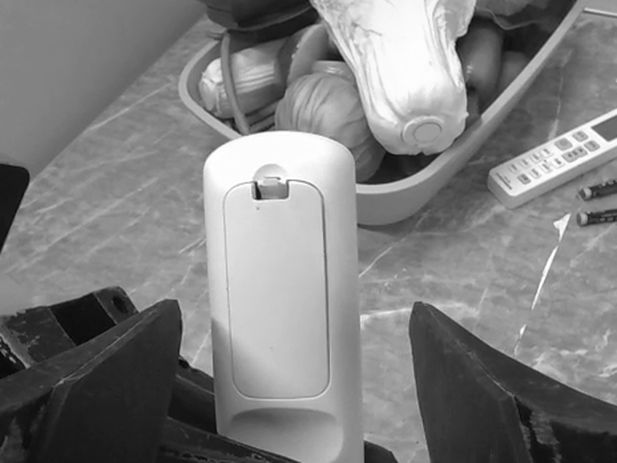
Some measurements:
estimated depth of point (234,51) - 50.4 centimetres
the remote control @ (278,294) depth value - 14.6 centimetres
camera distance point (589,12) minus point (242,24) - 10.6 centimetres
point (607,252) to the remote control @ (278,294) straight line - 36.1 centimetres
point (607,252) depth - 41.1 centimetres
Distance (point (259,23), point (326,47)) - 6.6 centimetres
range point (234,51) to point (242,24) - 2.6 centimetres
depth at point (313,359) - 14.6 centimetres
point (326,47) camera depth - 48.6 centimetres
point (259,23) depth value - 49.0 centimetres
